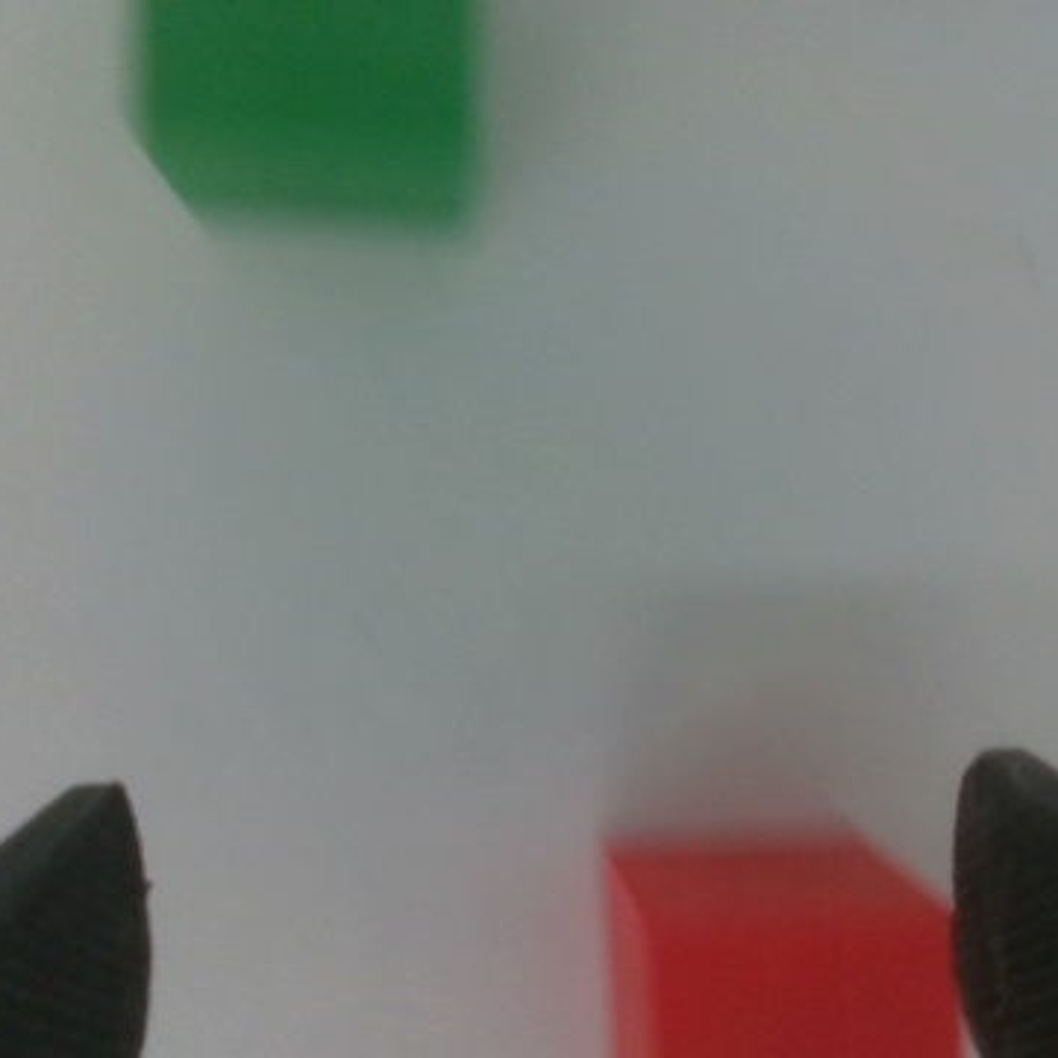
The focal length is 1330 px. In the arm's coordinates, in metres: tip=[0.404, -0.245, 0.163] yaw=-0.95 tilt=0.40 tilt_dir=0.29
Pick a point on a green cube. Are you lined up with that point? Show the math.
Green cube: pixel (312, 110)
Where the gripper would land: (465, 717)
Error right in the image ~ -0.022 m
Error up in the image ~ 0.095 m
Image right, in the arm's axes = (cos(yaw), sin(yaw)) = (cos(-0.95), sin(-0.95)) = (0.582, -0.813)
Image up, in the arm's axes = (-sin(yaw), cos(yaw)) = (0.813, 0.582)
Move = error right * image right + error up * image up = -0.022 * (0.582, -0.813) + 0.095 * (0.813, 0.582) = (0.064, 0.073) m
Goal = tip + move = (0.404, -0.245) + (0.064, 0.073) = (0.468, -0.172) m
Distance to move = sqrt(0.064**2 + 0.073**2) = 0.097 m
Lined up (within 0.02 m)? 0.097 >= 0.02, so no
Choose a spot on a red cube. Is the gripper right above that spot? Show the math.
Red cube: pixel (783, 947)
Where the gripper would land: (465, 717)
Error right in the image ~ 0.036 m
Error up in the image ~ -0.024 m
Image right, in the arm's axes = (cos(yaw), sin(yaw)) = (cos(-0.95), sin(-0.95)) = (0.582, -0.813)
Image up, in the arm's axes = (-sin(yaw), cos(yaw)) = (0.813, 0.582)
Move = error right * image right + error up * image up = 0.036 * (0.582, -0.813) + (-0.024) * (0.813, 0.582) = (0.001, -0.043) m
Goal = tip + move = (0.404, -0.245) + (0.001, -0.043) = (0.405, -0.288) m
Distance to move = sqrt(0.001**2 + (-0.043)**2) = 0.043 m
Lined up (within 0.02 m)? 0.043 >= 0.02, so no
